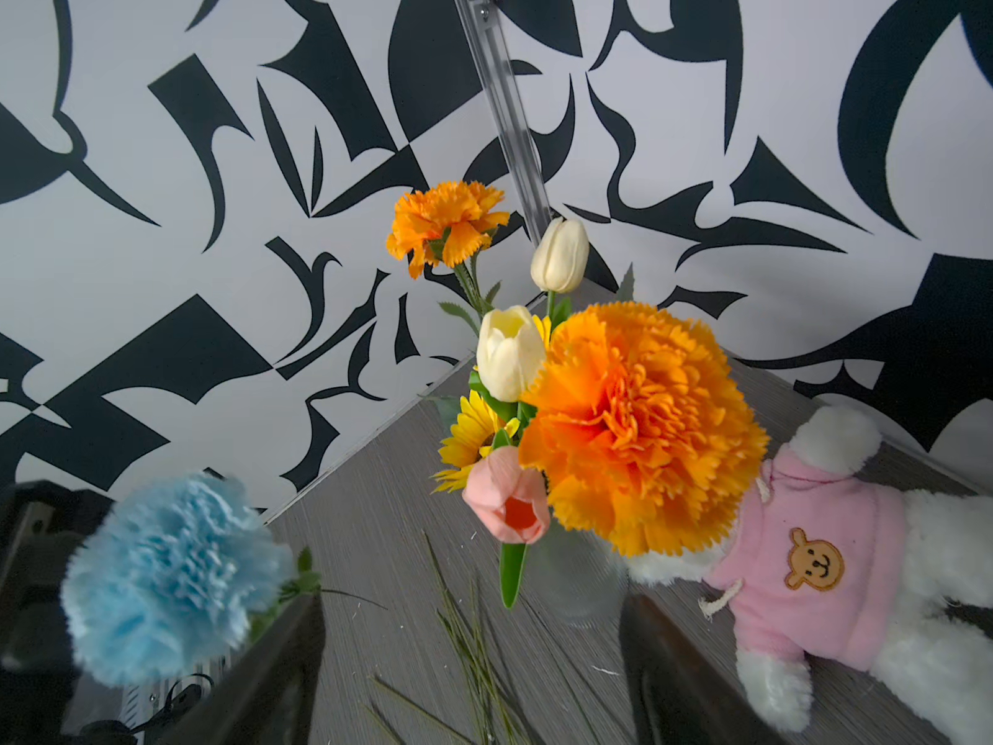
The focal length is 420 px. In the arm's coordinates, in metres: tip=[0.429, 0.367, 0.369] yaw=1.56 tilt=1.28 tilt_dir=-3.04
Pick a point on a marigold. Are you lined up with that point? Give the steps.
Marigold: at (645, 441)
Where the gripper would land if lowered straight down: below the image
Error right in the image ≈ 0.043 m
Error up in the image ≈ 0.039 m
Image right, in the arm's axes = (cos(yaw), sin(yaw)) = (cos(1.56), sin(1.56)) = (0.011, 1.000)
Image up, in the arm's axes = (-sin(yaw), cos(yaw)) = (-1.000, 0.011)
Move = error right · image right + error up · image up = 0.043 · (0.011, 1.000) + 0.039 · (-1.000, 0.011) = (-0.039, 0.043) m
Goal = tip + move = (0.429, 0.367) + (-0.039, 0.043) = (0.390, 0.410) m
Length of the move = √((-0.039)² + 0.043²) = 0.058 m
Lined up (within 0.02 m)? 0.058 ≥ 0.02, so no
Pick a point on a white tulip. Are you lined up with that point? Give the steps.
White tulip: at (562, 254)
Where the gripper would land if lowered straight down: below the image
Error right in the image ≈ 0.030 m
Error up in the image ≈ 0.199 m
Image right, in the arm's axes = (cos(yaw), sin(yaw)) = (cos(1.56), sin(1.56)) = (0.011, 1.000)
Image up, in the arm's axes = (-sin(yaw), cos(yaw)) = (-1.000, 0.011)
Move = error right · image right + error up · image up = 0.030 · (0.011, 1.000) + 0.199 · (-1.000, 0.011) = (-0.199, 0.032) m
Goal = tip + move = (0.429, 0.367) + (-0.199, 0.032) = (0.230, 0.399) m
Length of the move = √((-0.199)² + 0.032²) = 0.202 m
Lined up (within 0.02 m)? 0.202 ≥ 0.02, so no
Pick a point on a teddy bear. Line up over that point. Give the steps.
Teddy bear: at (843, 560)
Where the gripper would land if lowered straight down: below the image
Error right in the image ≈ 0.157 m
Error up in the image ≈ 0.089 m
Image right, in the arm's axes = (cos(yaw), sin(yaw)) = (cos(1.56), sin(1.56)) = (0.011, 1.000)
Image up, in the arm's axes = (-sin(yaw), cos(yaw)) = (-1.000, 0.011)
Move = error right · image right + error up · image up = 0.157 · (0.011, 1.000) + 0.089 · (-1.000, 0.011) = (-0.087, 0.158) m
Goal = tip + move = (0.429, 0.367) + (-0.087, 0.158) = (0.342, 0.525) m
Length of the move = √((-0.087)² + 0.158²) = 0.180 m
Lined up to begin with (within 0.02 m)? 0.180 ≥ 0.02, so no
